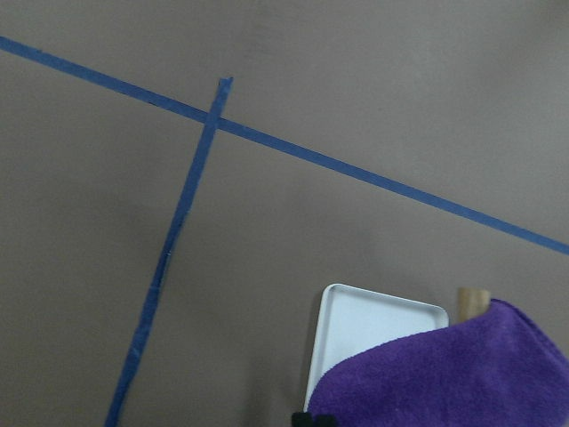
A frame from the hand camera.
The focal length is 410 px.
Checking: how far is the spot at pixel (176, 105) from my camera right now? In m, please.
Roughly 0.325 meters from the viewpoint.
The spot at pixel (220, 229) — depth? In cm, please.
31.7 centimeters, roughly.
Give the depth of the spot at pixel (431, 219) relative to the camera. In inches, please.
14.3 inches.
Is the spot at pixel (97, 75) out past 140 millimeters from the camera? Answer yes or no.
yes
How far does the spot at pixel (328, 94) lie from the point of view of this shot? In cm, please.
36.0 centimeters.
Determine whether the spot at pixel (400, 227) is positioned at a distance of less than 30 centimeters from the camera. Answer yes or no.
no
